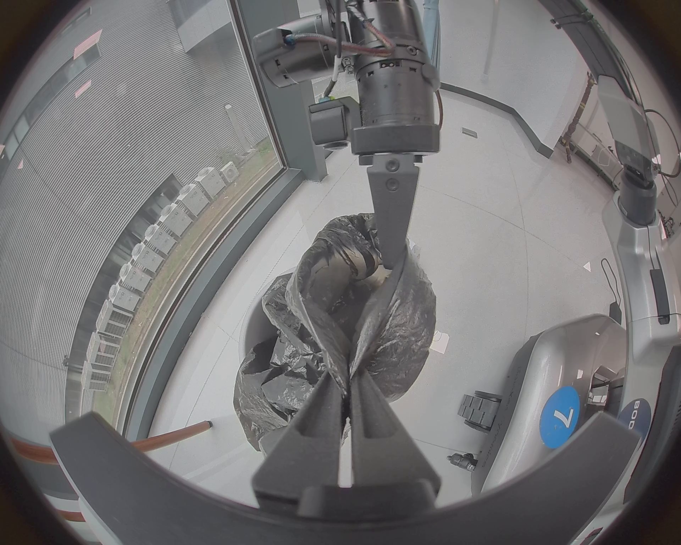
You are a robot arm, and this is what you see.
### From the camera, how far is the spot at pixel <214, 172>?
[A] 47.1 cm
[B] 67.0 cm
[A] 47.1 cm

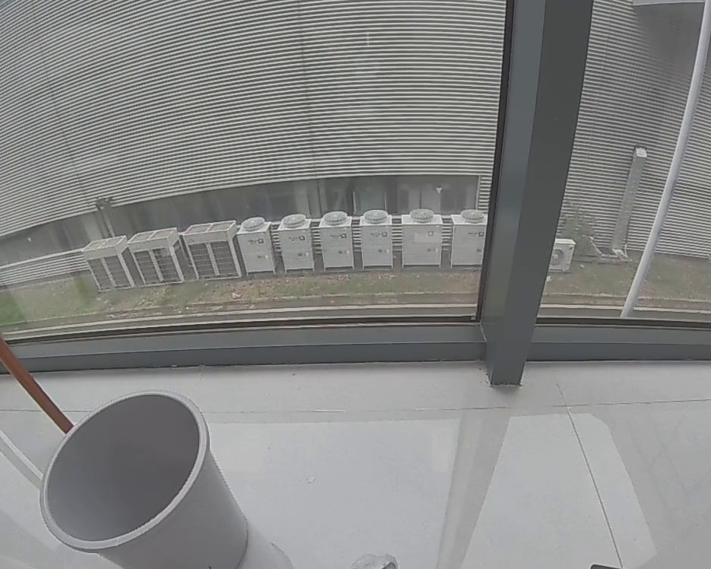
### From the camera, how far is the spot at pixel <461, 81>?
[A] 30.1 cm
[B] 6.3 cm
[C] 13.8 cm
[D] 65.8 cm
[D] 65.8 cm

